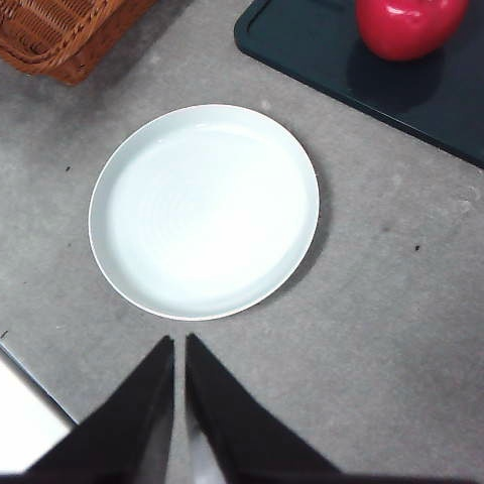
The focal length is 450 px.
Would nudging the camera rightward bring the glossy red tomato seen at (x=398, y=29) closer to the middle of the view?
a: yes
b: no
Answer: a
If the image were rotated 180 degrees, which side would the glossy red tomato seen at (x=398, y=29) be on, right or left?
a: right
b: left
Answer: b
